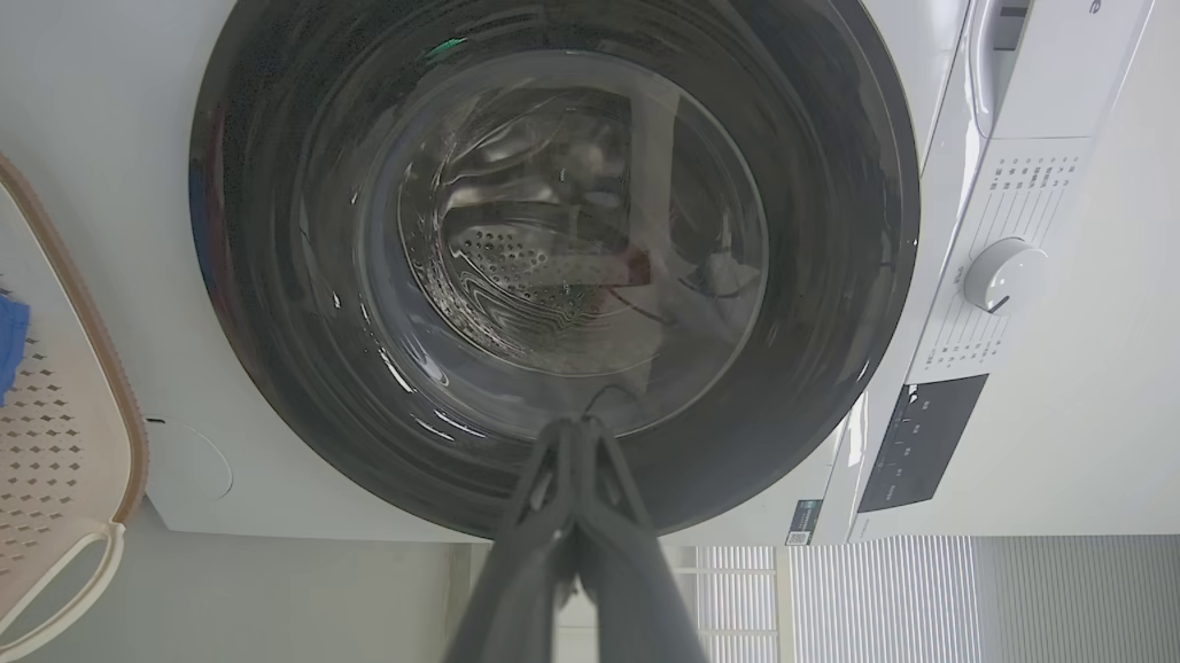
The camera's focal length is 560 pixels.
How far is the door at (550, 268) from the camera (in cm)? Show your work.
True span ≈ 48.9 cm
Edge pixels: (201, 268), (913, 268)
Apparent span = 913 − 201 = 712 px
Distance from the camera = focal length × true span / apparent span = 560 × 48.9 / 712 = 38.5 cm
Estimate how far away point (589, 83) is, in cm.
37.1
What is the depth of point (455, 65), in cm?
35.3
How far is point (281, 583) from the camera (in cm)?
85.9
